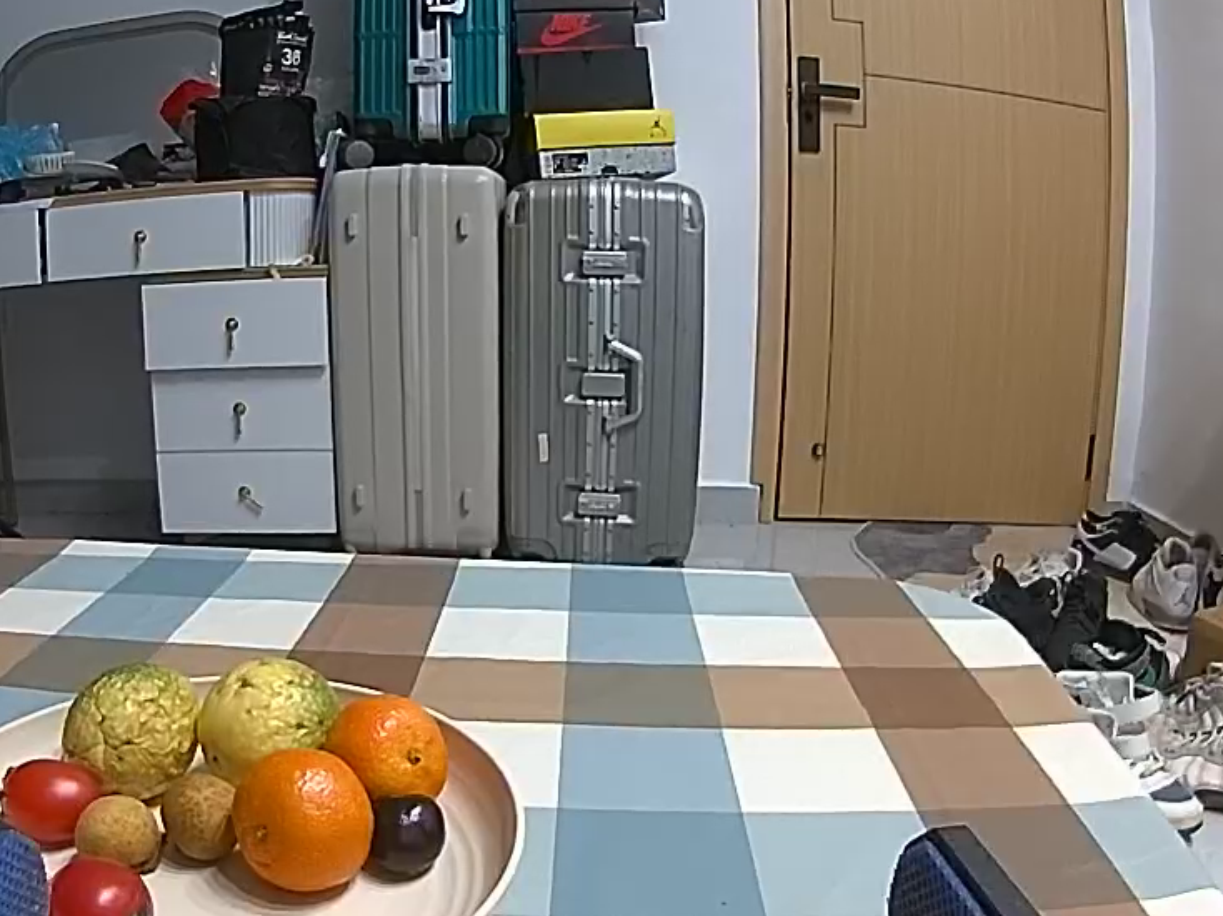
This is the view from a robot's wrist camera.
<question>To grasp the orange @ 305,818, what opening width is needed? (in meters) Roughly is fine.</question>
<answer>0.04 m</answer>
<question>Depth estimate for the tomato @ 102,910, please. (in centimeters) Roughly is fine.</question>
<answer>24 cm</answer>
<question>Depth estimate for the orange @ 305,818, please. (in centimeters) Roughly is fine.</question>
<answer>28 cm</answer>
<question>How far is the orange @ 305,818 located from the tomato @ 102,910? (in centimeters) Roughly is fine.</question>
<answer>6 cm</answer>
